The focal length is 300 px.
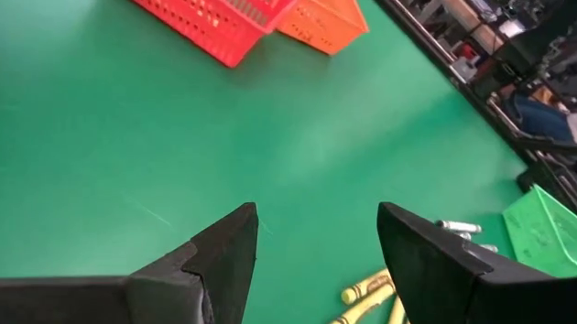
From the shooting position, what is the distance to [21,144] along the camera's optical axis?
14.5 cm

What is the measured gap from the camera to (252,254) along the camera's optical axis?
95 millimetres

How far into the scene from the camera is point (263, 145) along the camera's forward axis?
238 mm

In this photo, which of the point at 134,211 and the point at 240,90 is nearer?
the point at 134,211

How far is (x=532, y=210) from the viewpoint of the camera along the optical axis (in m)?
0.365

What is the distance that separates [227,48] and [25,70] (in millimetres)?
136

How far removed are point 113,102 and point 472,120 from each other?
63.4 cm

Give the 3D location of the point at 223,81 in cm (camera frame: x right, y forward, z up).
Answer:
(-5.6, 25.4, 6.9)

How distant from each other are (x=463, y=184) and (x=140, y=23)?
42.8 cm

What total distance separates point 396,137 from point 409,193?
0.086m

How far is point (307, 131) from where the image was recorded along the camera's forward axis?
28.1cm

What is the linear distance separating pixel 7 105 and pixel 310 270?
19.3 cm

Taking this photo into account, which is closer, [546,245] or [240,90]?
[240,90]

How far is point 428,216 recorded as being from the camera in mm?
316

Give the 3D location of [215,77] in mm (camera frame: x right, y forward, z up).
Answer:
(-62, 252, 72)

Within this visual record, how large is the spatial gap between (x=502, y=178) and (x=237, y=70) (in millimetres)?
497

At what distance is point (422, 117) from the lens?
1.515ft

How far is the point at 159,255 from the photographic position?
152mm

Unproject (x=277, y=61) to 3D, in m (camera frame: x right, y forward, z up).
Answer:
(-0.011, 0.319, 0.108)

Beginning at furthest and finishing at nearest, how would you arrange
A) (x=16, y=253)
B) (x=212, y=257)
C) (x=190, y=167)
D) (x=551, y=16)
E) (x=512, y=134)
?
(x=512, y=134) → (x=551, y=16) → (x=190, y=167) → (x=16, y=253) → (x=212, y=257)

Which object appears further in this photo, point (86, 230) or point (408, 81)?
point (408, 81)

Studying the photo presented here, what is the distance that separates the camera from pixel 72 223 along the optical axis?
139 millimetres

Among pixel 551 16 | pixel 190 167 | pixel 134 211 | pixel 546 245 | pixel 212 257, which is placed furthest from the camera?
pixel 551 16
